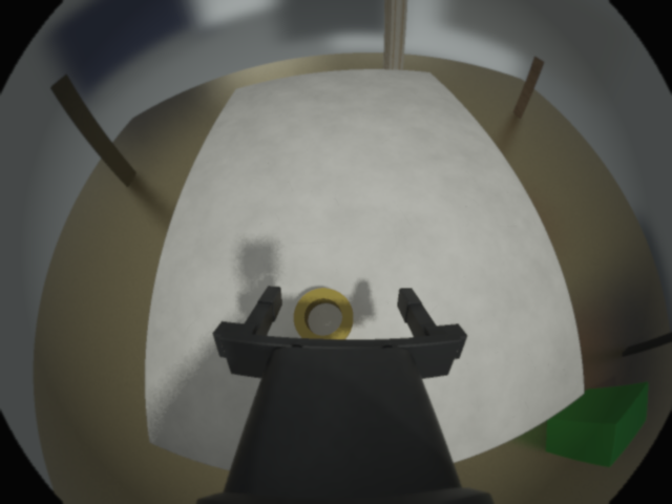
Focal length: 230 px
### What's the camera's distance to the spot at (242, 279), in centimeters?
23 centimeters

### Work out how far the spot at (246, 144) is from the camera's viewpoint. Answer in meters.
0.34 meters

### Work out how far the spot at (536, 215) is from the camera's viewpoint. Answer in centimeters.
24 centimeters

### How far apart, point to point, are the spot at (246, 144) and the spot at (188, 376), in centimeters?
35 centimeters

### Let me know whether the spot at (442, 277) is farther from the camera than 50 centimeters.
no

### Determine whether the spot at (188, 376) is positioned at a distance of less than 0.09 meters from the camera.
no

